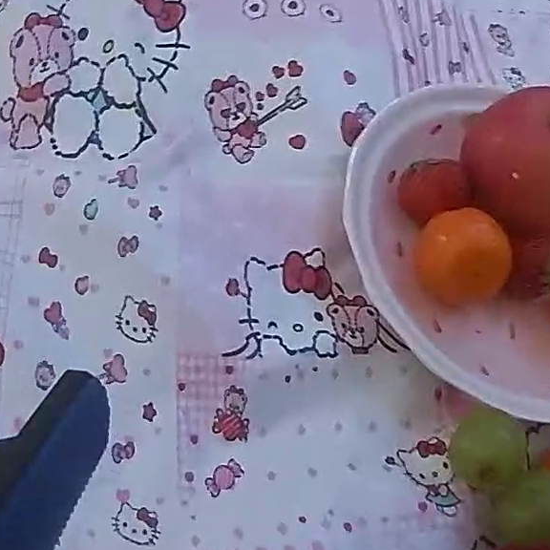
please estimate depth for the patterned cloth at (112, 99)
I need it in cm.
27.1 centimeters
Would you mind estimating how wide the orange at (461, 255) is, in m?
0.044 meters
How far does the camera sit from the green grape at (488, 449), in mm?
200 millimeters
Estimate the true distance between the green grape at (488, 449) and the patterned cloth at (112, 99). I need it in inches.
9.0 inches
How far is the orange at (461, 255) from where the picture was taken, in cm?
25.1 centimeters
